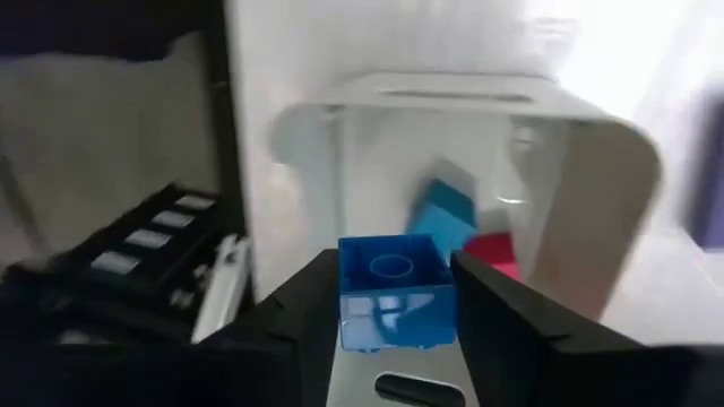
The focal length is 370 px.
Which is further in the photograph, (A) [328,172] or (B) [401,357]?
(B) [401,357]

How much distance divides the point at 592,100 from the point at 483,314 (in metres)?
0.15

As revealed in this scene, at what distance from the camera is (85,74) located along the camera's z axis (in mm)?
1212

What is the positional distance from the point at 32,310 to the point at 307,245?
0.33 m

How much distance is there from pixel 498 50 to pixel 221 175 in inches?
7.65

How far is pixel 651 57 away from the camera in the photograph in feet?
0.55

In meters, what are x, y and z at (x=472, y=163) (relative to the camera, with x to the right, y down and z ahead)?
(0.063, -0.023, 0.210)

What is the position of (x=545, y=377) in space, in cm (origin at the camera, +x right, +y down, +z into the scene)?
(3.2, 3.0, 6.3)

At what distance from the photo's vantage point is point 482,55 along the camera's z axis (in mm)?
183

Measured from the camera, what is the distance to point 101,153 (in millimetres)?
1371

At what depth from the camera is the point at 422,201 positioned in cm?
22.2

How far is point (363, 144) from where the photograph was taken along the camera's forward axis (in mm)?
219

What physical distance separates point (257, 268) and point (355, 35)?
0.644 feet

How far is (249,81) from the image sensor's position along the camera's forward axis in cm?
22.1

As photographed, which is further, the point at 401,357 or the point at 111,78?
the point at 111,78

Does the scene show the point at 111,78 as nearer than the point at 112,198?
Yes

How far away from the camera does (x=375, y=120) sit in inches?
8.27
